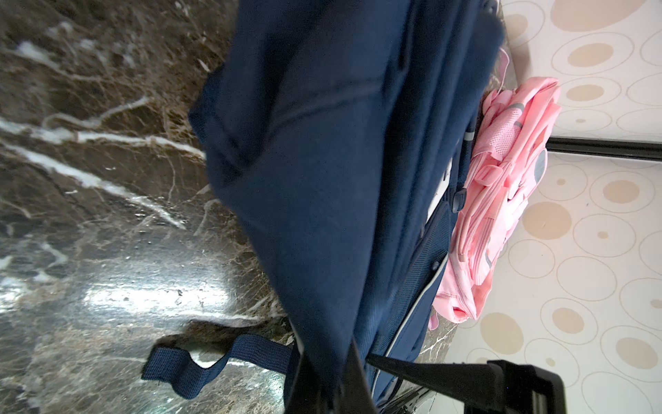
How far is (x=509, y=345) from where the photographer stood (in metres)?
0.67

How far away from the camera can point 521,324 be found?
2.172 feet

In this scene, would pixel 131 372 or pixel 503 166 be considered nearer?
pixel 131 372

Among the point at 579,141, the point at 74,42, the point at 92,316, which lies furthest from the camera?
the point at 579,141

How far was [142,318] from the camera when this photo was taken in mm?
157

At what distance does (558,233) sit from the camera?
2.130ft

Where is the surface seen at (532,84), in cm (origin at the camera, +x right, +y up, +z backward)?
(34.5, 19.3, -39.0)

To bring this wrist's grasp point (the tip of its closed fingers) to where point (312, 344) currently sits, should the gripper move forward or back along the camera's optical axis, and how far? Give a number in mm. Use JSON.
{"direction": "back", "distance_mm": 21}

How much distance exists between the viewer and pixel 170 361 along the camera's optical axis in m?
0.17

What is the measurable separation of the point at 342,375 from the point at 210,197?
141mm

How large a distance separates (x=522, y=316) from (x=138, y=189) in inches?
35.71

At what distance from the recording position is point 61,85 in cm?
11.0

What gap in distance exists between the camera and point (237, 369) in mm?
218

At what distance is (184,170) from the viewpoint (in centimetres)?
15.0

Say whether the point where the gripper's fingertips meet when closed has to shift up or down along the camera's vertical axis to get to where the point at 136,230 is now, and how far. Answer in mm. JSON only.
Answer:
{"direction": "up", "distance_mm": 36}

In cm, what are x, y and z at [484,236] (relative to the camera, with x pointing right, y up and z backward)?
(25.1, -4.6, -37.1)

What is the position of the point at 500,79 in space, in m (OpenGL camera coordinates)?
(0.316, 0.217, -0.424)

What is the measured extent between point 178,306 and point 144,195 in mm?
81

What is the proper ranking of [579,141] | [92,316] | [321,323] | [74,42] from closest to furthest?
[321,323] → [74,42] → [92,316] → [579,141]

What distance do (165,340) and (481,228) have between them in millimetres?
423

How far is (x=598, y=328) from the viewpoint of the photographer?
564 millimetres

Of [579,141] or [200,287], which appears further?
[579,141]

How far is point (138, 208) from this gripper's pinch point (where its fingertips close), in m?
0.13

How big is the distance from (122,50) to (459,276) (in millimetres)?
472

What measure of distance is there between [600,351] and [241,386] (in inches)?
32.53

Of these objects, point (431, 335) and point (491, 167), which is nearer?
point (491, 167)

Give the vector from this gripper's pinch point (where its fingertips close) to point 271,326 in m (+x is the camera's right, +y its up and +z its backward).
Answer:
(-0.057, -0.063, -0.136)
